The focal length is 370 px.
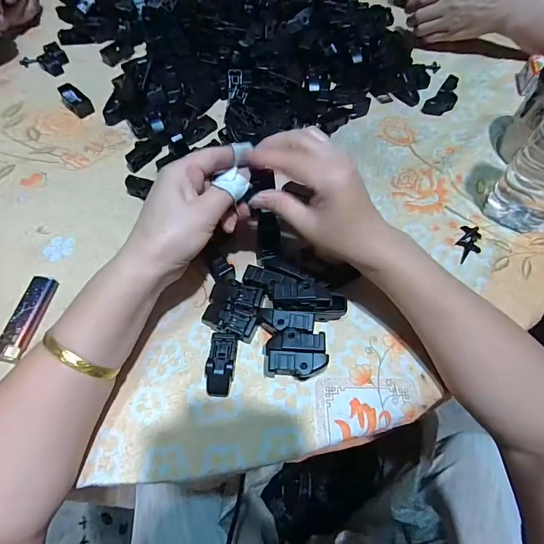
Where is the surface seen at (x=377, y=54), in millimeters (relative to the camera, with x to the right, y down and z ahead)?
(144, -297, 508)

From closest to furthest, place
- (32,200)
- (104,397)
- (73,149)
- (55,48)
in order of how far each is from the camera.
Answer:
(104,397)
(32,200)
(73,149)
(55,48)

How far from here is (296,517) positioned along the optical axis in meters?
0.781

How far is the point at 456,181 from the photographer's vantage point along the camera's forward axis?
42.8 cm

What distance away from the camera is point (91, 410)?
26.6 cm

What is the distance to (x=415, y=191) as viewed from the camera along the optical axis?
1.382ft

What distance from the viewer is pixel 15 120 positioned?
48.0 cm

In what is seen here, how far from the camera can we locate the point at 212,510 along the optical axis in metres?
0.488

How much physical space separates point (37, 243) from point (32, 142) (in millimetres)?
163

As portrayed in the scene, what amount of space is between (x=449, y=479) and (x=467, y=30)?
0.648 m

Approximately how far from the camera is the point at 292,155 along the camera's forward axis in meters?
0.274

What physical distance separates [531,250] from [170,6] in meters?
0.566

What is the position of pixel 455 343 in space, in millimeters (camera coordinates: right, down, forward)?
(145, 57, 294)

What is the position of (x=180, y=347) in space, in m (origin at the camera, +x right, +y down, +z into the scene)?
(-0.080, 0.066, 0.326)

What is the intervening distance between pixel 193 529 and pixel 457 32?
77.9 cm

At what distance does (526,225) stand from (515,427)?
8.87 inches

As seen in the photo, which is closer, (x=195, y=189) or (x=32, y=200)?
(x=195, y=189)

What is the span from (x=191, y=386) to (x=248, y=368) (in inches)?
1.93

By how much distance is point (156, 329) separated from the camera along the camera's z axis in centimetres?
33.5

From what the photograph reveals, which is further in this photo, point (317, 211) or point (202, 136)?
point (202, 136)

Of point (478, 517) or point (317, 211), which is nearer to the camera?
point (317, 211)

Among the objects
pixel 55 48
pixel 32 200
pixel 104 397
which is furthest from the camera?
pixel 55 48

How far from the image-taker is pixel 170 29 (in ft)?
1.756
